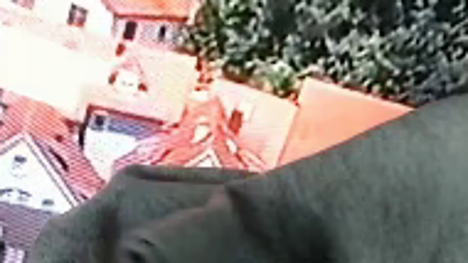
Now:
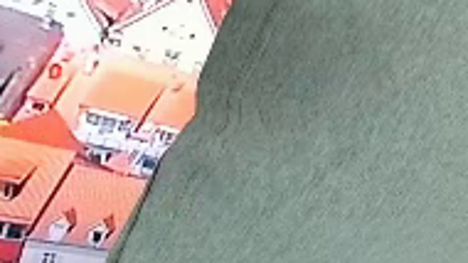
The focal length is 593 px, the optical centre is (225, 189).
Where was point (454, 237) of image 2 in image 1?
out of view
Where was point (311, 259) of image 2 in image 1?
out of view
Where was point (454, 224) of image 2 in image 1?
out of view
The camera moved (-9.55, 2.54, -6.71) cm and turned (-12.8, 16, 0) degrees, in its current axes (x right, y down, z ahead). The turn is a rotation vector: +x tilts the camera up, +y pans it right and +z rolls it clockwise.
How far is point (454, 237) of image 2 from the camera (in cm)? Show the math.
In image 1: out of view, so can't triangulate
Depth by eye ≈ 35.5 cm
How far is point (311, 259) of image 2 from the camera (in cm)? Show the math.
In image 1: out of view, so can't triangulate
Depth by eye ≈ 32.0 cm
